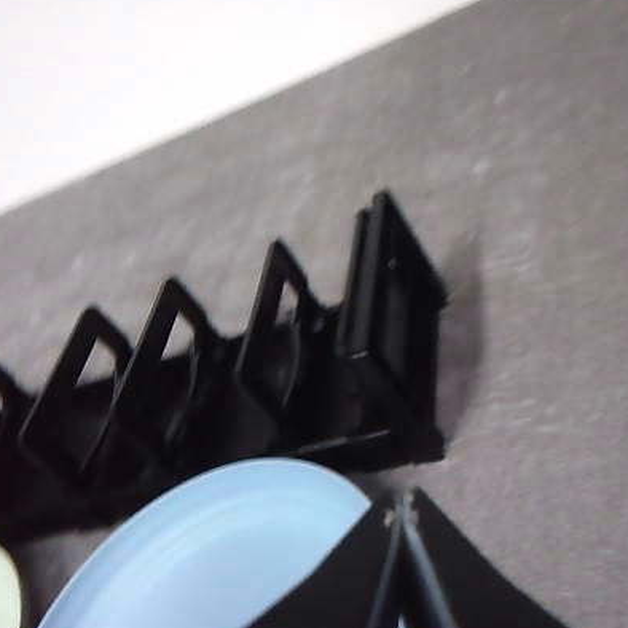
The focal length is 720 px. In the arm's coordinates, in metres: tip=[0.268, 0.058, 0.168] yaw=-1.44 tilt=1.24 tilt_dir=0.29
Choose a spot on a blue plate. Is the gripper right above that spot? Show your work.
Blue plate: pixel (200, 561)
Spot straight below the gripper: below the picture
Gap right in the picture ≈ -0.174 m
Gap up in the picture ≈ 0.128 m
Picture right, in the arm's axes = (cos(yaw), sin(yaw)) = (cos(-1.44), sin(-1.44)) = (0.130, -0.991)
Picture up, in the arm's axes = (-sin(yaw), cos(yaw)) = (0.991, 0.130)
Move = gap right × picture right + gap up × picture up = -0.174 × (0.130, -0.991) + 0.128 × (0.991, 0.130) = (0.104, 0.189) m
New position = tip + move = (0.268, 0.058) + (0.104, 0.189) = (0.372, 0.247) m
Length of the move = √(0.104² + 0.189²) = 0.216 m
Lined up (within 0.02 m)? 0.216 ≥ 0.02, so no
